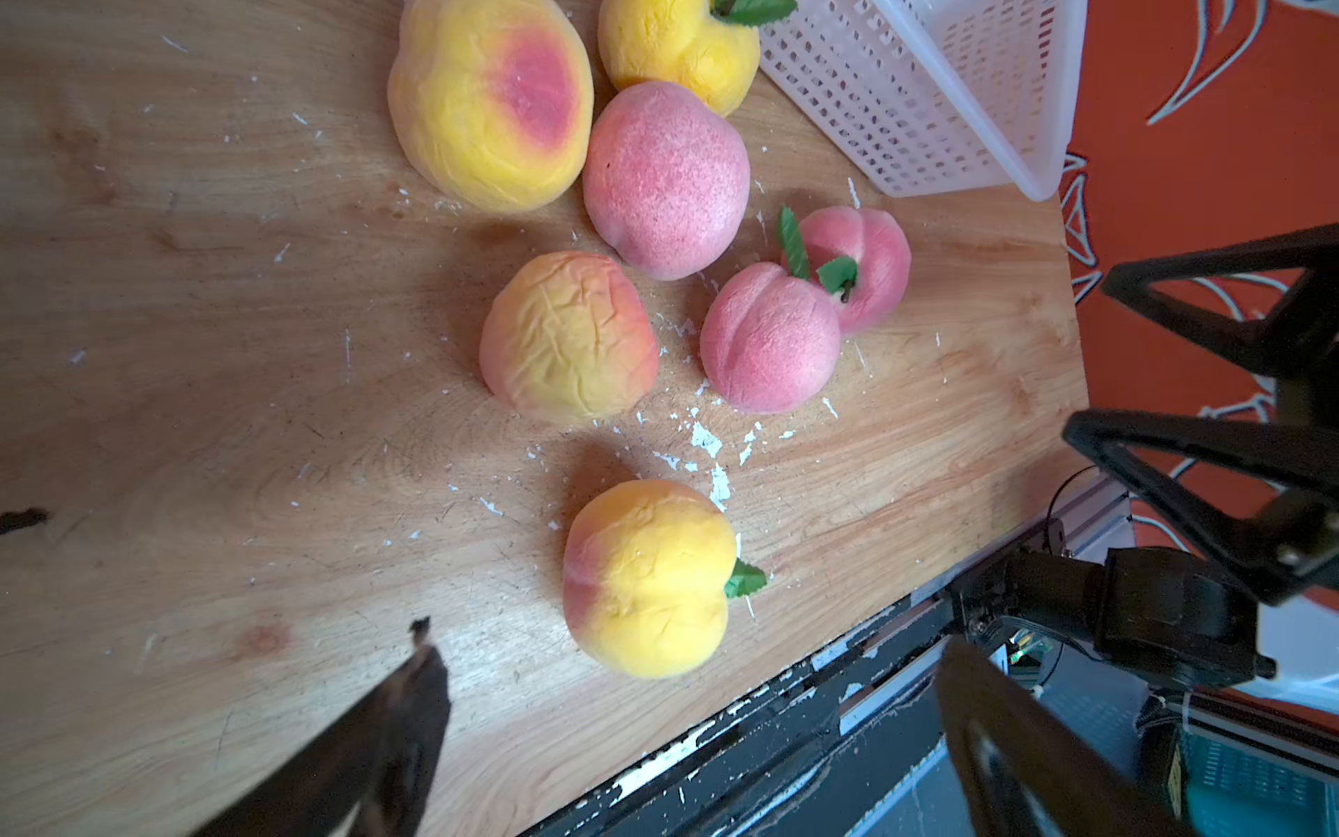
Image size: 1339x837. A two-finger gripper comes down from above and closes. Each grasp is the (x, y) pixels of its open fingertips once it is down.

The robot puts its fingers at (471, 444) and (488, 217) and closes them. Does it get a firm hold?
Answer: No

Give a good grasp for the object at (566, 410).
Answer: [[506, 246], [616, 444]]

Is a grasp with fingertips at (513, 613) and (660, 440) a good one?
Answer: No

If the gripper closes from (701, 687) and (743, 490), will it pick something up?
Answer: No

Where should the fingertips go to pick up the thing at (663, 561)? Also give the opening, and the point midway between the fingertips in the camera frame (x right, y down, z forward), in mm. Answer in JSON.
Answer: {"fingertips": [[595, 679], [685, 472]], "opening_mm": 90, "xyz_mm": [-15, 68, 209]}

